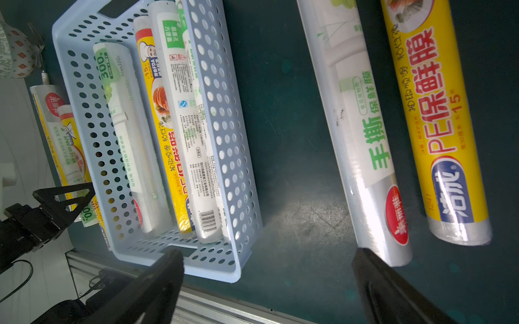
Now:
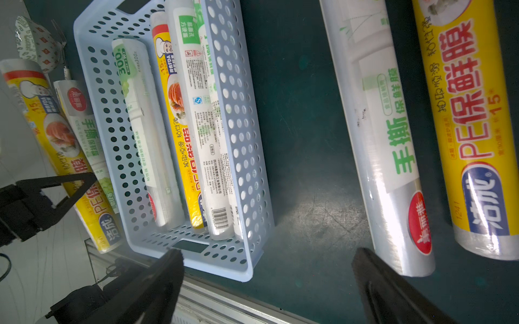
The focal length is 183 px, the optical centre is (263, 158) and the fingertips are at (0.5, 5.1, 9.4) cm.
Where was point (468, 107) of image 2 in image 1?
[433, 106]
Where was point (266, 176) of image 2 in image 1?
[253, 178]
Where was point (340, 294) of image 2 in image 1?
[328, 290]
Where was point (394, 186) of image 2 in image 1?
[372, 181]
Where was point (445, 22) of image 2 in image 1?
[410, 29]
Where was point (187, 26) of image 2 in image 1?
[171, 31]
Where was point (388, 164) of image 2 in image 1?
[365, 160]
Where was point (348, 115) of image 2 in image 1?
[328, 116]
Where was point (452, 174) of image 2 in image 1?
[423, 168]
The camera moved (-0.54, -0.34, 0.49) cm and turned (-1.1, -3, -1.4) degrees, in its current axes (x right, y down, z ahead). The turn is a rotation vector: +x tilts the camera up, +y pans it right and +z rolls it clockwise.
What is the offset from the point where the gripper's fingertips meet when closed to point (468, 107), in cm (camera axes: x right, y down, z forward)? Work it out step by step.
Match in image 1: (433, 106)
Lens distortion: small
Without the rotation = (433, 106) rotated by (1.1, 3, 1.4) degrees = (454, 104)
Disparity in x = 454 - 468 = -14 px
Pixels from centre = 454 - 263 = 191 px
Depth = (focal length * move right - pixels from centre * move ahead) / disparity = (183 * (-0.54) - 191 * 0.49) / (-14) = (-98.82 - 93.59) / (-14) = -192.41 / (-14) = 13.7 cm
Right of the camera ~ 15.4 cm
Down from the camera ~ -3.6 cm
From the fingertips = (right, down, depth) - fingertips = (15.4, -3.6, 13.7) - (0.5, 5.1, 9.4) = (14.9, -8.7, 4.3) cm
Would closing now pinch that exact spot? no
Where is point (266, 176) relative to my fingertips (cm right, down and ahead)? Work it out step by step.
Match in image 1: (253, 178)
Lens distortion: small
Without the rotation = (253, 178) rotated by (1.1, 3, 1.4) degrees = (262, 174)
Disparity in x = 262 - 266 = -4 px, too small to triangulate
Depth ~ 25.8 cm
Right of the camera = (x - centre x) * depth / focal length = (266 - 263) * 25.8 / 183 = 0.4 cm
Down from the camera = (y - centre y) * depth / focal length = (176 - 158) * 25.8 / 183 = 2.5 cm
From the fingertips = (right, down, depth) - fingertips = (0.4, 2.5, 25.8) - (0.5, 5.1, 9.4) = (-0.1, -2.6, 16.4) cm
Would closing now pinch that exact spot? no
